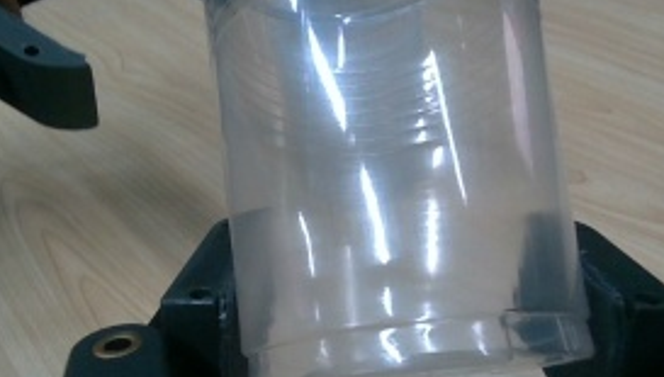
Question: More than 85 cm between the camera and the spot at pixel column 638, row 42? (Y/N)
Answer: N

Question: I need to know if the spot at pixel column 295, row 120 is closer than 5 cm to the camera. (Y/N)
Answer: N

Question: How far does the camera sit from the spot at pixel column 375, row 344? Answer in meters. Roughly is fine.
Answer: It's roughly 0.06 m from the lens.

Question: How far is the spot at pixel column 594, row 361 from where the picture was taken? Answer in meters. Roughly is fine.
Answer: Maybe 0.07 m.

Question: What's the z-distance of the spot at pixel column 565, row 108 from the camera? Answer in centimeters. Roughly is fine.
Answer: Its depth is about 33 cm.

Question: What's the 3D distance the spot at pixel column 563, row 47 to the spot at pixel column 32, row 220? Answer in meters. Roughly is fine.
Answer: About 0.37 m.

